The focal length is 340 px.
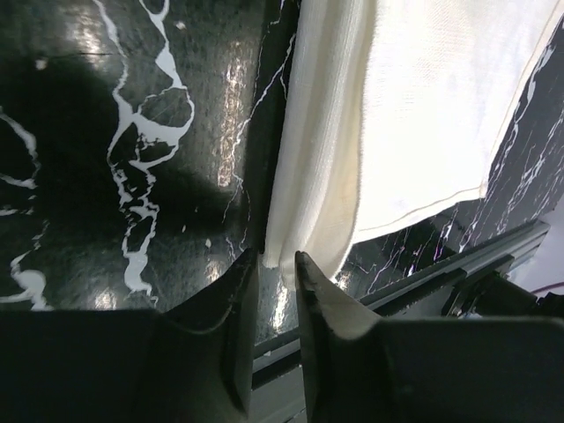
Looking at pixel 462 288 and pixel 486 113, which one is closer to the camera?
pixel 486 113

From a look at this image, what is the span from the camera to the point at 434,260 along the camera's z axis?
33.8 centimetres

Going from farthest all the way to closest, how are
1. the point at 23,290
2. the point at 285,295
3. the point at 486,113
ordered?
the point at 486,113 → the point at 285,295 → the point at 23,290

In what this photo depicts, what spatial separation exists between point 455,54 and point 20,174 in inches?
8.53

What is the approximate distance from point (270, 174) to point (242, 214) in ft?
0.071

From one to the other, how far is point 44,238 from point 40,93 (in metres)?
0.044

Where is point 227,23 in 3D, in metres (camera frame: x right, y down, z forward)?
(-0.018, -0.063, 0.112)

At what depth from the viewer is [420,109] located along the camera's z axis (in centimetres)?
20.1

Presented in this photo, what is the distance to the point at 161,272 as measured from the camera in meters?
0.140

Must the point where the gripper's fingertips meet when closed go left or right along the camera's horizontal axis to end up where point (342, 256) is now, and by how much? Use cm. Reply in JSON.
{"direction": "right", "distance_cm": 3.2}

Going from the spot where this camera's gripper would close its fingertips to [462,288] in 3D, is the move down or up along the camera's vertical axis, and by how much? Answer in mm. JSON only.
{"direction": "down", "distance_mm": 72}

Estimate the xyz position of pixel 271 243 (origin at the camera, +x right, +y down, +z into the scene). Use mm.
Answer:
(-5, 14, 164)

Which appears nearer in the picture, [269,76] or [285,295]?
[269,76]

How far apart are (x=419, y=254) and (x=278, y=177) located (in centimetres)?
20.6

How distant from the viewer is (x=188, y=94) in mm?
114

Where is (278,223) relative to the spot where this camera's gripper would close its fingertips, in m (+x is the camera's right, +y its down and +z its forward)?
(-0.001, -0.015, 0.011)

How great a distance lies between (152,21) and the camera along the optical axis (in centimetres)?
9.8

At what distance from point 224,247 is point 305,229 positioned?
0.038 m

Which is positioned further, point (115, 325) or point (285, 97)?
point (285, 97)

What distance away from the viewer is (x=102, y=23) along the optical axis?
9.1cm

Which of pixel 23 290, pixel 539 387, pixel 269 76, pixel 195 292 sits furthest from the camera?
pixel 195 292

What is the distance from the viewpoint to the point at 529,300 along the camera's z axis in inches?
17.27

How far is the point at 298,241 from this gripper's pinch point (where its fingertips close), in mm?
16

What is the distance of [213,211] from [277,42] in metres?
0.070

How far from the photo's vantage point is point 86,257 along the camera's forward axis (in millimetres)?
118

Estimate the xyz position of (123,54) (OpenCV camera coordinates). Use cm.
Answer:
(-4.6, -4.6, 9.7)

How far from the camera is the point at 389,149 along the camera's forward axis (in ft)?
0.649
